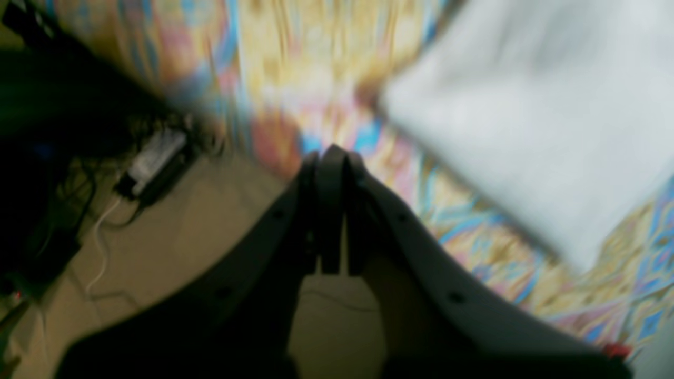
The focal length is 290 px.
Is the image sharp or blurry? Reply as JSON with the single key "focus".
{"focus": "blurry"}
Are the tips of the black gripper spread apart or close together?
The tips of the gripper are close together.
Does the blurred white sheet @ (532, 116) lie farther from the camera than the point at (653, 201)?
no
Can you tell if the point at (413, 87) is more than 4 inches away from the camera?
yes
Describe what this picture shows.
A blurry view past a black gripper shows a white, cloth-like item on a colourful patterned surface, with a brownish floor and dark objects with cables to the left.
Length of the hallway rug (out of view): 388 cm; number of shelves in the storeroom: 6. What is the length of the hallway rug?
388 cm
